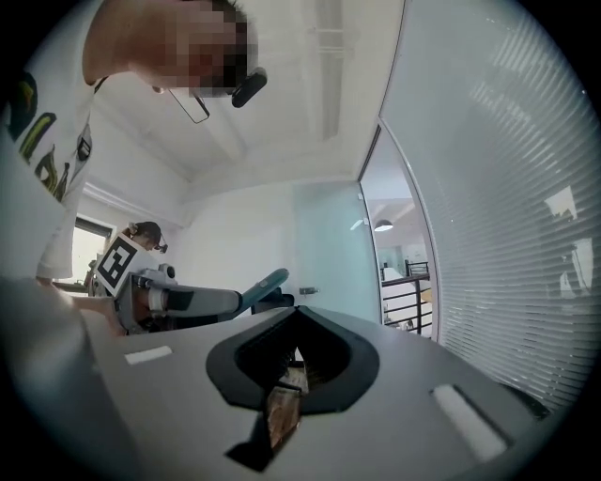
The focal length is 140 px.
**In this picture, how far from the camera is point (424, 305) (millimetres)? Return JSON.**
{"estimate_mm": 1547}

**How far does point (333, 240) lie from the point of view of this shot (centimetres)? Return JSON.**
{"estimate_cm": 162.5}

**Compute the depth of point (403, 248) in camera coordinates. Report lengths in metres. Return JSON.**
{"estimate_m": 2.670}

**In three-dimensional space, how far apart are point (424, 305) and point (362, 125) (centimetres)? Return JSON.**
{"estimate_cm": 246.5}

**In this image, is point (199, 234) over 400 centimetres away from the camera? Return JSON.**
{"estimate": false}

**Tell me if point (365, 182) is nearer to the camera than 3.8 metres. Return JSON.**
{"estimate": true}

